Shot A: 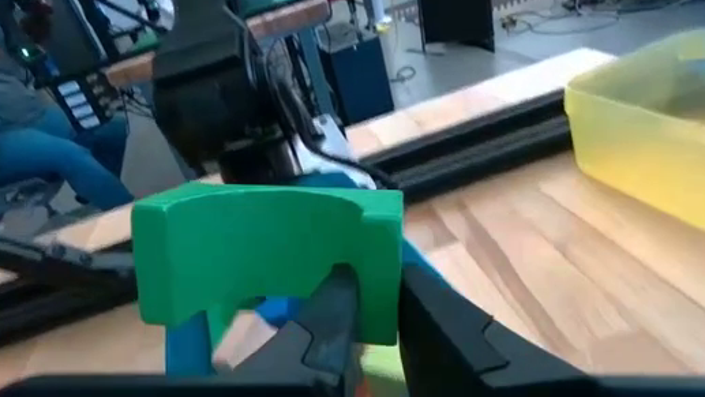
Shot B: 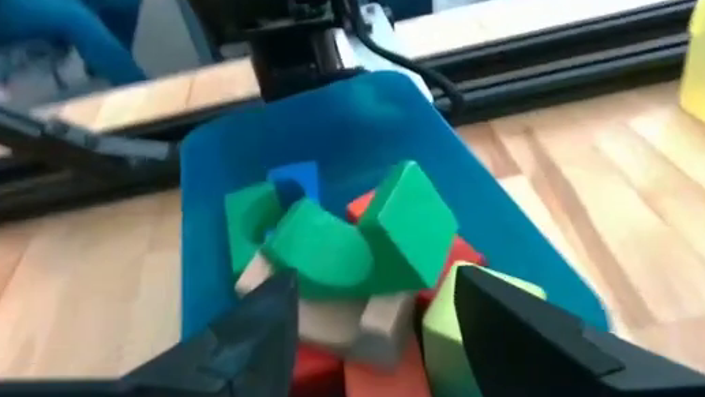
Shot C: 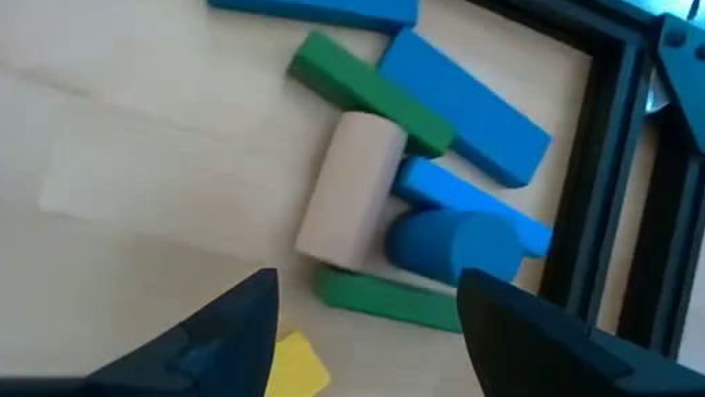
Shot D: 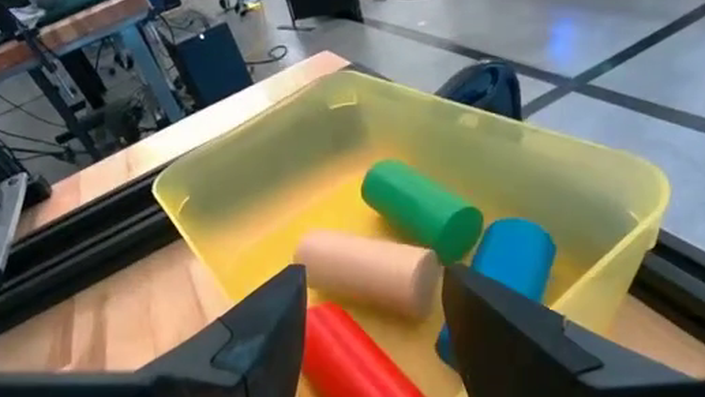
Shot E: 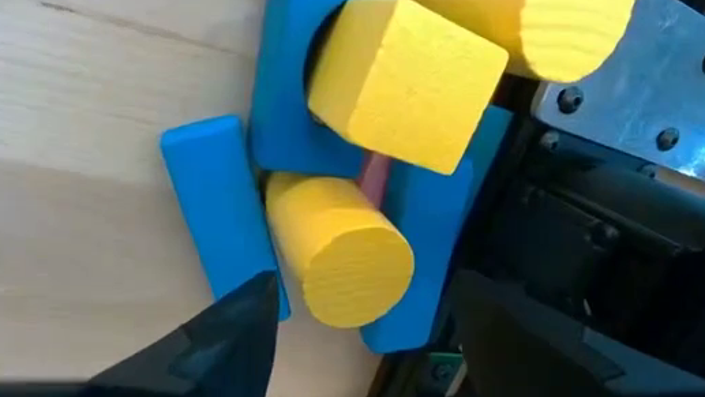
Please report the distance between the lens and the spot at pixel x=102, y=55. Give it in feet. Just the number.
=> 0.4
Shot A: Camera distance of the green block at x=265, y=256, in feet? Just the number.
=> 0.4
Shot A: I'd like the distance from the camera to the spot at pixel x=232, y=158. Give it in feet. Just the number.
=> 1.0
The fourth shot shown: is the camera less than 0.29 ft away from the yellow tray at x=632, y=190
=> No.
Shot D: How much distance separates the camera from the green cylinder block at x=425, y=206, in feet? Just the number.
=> 0.7
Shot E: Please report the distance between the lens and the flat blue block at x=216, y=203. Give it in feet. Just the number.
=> 0.5
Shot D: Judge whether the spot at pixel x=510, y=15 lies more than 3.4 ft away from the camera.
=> Yes.
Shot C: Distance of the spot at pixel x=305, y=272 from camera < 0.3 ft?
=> No.
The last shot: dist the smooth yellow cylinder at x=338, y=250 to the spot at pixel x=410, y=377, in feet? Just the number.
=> 0.4
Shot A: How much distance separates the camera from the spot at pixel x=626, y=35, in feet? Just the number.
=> 9.2
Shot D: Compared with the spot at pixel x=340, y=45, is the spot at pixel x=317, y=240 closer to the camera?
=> Yes.
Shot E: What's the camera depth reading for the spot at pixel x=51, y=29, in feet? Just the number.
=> 0.4
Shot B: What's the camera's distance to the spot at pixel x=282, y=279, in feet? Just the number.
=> 0.3
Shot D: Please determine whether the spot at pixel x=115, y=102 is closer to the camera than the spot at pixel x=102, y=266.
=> No.
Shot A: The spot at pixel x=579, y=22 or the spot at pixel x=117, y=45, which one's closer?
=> spot at pixel x=117, y=45
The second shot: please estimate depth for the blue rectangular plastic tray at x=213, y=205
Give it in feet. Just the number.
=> 0.8
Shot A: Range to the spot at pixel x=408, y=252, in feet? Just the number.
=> 0.7
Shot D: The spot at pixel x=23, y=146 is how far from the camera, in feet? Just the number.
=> 8.3
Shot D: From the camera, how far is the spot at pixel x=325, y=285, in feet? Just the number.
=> 0.7
